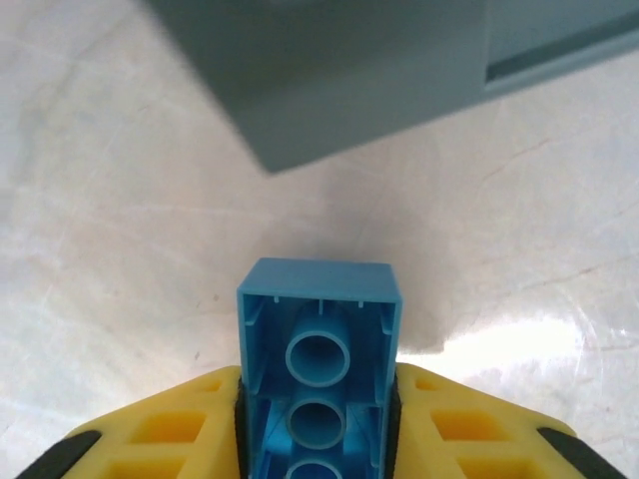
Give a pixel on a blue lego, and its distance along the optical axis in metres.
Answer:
(319, 349), 0.083 metres

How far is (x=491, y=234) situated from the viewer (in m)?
0.098

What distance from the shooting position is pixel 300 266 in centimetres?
8.8

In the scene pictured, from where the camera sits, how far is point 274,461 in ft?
0.292

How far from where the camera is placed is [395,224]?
3.95 inches

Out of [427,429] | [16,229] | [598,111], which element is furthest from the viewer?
[16,229]

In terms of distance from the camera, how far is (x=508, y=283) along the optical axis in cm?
10.1

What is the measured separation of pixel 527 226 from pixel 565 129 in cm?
2.4

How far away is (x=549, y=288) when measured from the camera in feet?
0.328

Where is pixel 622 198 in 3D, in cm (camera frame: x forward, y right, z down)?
(9.3, 7.4, -1.0)

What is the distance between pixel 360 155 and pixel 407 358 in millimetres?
57

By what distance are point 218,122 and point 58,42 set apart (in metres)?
0.046

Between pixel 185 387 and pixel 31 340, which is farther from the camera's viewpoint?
pixel 31 340

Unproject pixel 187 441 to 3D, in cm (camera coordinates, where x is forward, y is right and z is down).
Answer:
(7.0, -2.3, 3.6)

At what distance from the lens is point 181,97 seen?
99 millimetres

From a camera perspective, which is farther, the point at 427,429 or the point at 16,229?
the point at 16,229

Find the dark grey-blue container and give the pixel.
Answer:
(339, 80)

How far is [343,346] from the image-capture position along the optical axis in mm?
75

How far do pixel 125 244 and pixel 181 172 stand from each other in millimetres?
28
